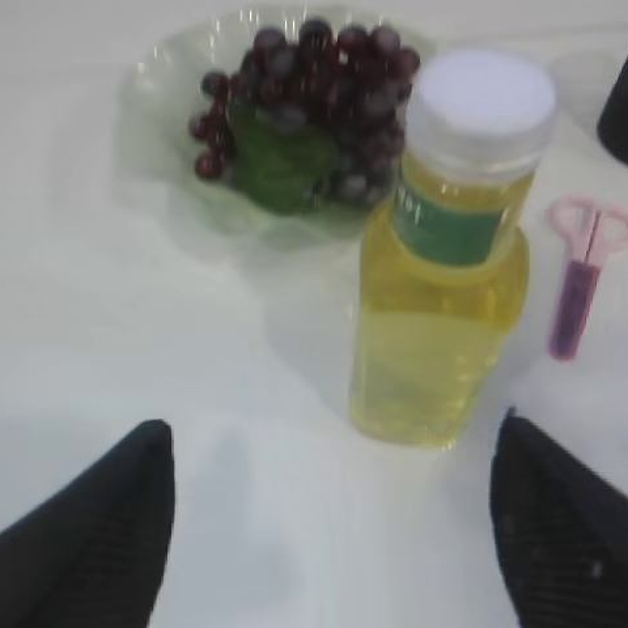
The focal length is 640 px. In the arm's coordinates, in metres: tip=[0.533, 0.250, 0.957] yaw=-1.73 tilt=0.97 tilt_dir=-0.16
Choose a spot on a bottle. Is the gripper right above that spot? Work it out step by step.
Bottle: pixel (450, 262)
Spot straight below the gripper: (320, 619)
Offset right in the picture: about 0.039 m
Offset up in the picture: about 0.085 m
Picture right, in the arm's axes = (cos(yaw), sin(yaw)) = (cos(-1.73), sin(-1.73)) = (-0.159, -0.987)
Picture up, in the arm's axes = (-sin(yaw), cos(yaw)) = (0.987, -0.159)
Move = offset right * picture right + offset up * picture up = 0.039 * (-0.159, -0.987) + 0.085 * (0.987, -0.159) = (0.078, -0.052) m
Target = tip + move = (0.533, 0.250) + (0.078, -0.052) = (0.611, 0.198) m
Distance to move = sqrt(0.078^2 + (-0.052)^2) = 0.094 m
Lined up (within 0.02 m)? 0.094 >= 0.02, so no
